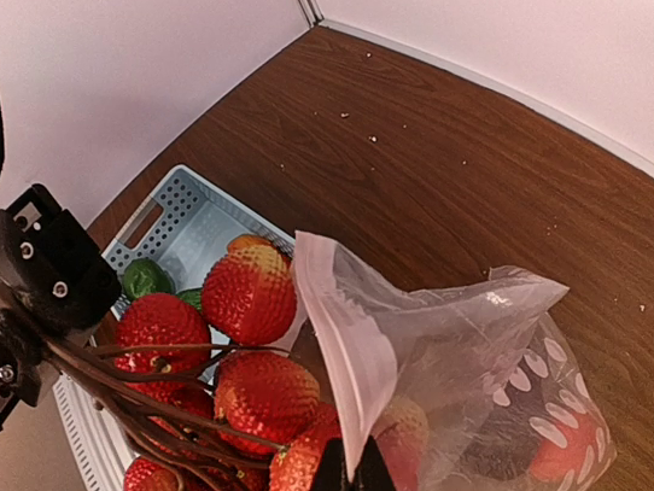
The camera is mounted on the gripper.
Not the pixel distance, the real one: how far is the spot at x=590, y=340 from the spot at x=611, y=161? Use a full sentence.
Measured in 3D, the distance from the spot at x=590, y=340 to the spot at x=611, y=161 is 0.236 m.
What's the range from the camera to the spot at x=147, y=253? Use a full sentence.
The spot at x=147, y=253 has a depth from the camera of 0.575 m.
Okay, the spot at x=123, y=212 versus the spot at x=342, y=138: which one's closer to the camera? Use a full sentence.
Out of the spot at x=123, y=212 and the spot at x=342, y=138, closest to the camera is the spot at x=342, y=138.
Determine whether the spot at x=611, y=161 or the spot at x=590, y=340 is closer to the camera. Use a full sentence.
When the spot at x=611, y=161 and the spot at x=590, y=340 are compared by distance to the camera, the closer is the spot at x=590, y=340.
